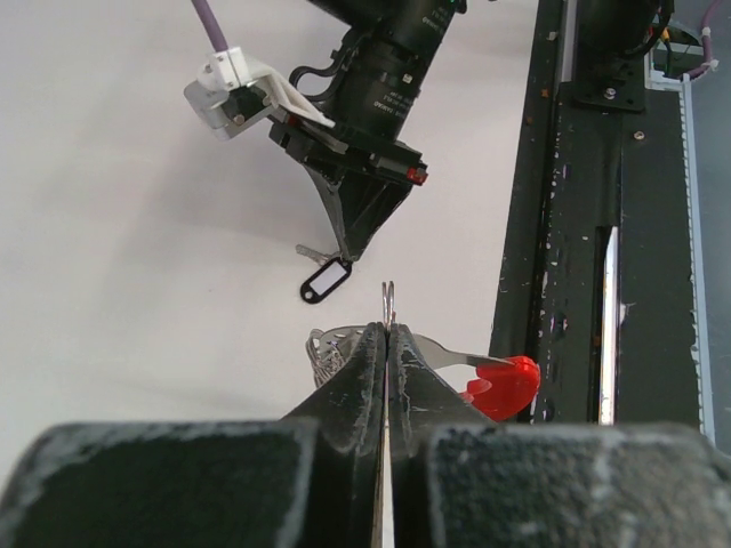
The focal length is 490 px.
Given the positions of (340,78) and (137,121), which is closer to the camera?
(340,78)

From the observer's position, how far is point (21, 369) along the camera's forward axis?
0.393 meters

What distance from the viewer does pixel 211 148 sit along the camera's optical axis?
48.4 cm

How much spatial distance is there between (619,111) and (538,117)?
7.8 cm

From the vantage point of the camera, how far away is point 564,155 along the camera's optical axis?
1.478ft

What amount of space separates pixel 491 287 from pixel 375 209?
0.115m

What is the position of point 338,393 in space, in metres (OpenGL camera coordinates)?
(-0.005, -0.022, -0.092)

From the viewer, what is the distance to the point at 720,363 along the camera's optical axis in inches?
13.84

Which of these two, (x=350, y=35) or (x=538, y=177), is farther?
(x=538, y=177)

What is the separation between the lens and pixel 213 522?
31 millimetres

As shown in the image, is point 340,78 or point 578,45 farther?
point 578,45

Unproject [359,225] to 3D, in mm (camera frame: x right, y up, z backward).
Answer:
(-4, 38, -381)

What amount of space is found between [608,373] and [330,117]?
271 millimetres

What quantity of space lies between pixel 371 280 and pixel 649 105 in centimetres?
33.3

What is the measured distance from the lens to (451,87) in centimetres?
50.5

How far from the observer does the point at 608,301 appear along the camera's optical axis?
0.380 m

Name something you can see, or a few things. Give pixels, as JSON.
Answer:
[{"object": "keyring", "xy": [331, 349]}]

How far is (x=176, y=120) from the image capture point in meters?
0.505
